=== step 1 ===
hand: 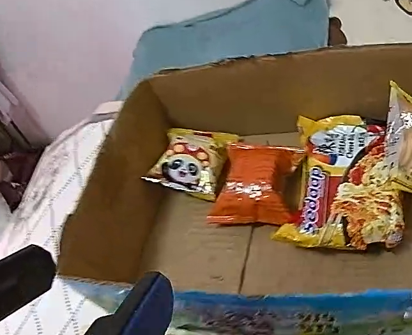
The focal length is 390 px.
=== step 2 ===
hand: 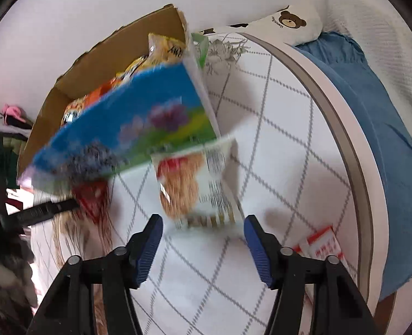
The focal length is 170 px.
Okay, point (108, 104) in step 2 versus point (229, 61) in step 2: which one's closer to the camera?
point (108, 104) in step 2
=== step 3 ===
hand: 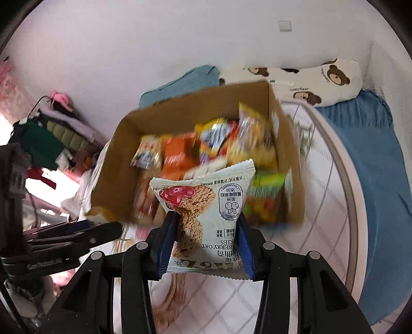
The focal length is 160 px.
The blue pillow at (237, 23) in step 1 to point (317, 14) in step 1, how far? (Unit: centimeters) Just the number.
25.3
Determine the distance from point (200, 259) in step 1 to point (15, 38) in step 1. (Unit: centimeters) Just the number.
170.7
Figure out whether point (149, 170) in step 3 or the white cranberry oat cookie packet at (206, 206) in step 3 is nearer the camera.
white cranberry oat cookie packet at (206, 206) in step 3
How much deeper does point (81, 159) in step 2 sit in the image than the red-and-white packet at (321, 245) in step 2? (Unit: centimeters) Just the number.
5.2
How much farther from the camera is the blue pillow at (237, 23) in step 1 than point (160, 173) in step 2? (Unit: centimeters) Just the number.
102.7
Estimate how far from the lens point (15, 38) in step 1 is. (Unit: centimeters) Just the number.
164.8
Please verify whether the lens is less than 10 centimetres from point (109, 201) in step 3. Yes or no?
no
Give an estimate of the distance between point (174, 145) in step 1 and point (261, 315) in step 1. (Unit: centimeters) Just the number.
22.5
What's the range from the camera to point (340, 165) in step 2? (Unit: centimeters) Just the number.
12.6
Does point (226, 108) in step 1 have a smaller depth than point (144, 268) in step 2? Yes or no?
no
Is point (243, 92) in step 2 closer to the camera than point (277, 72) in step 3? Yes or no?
yes
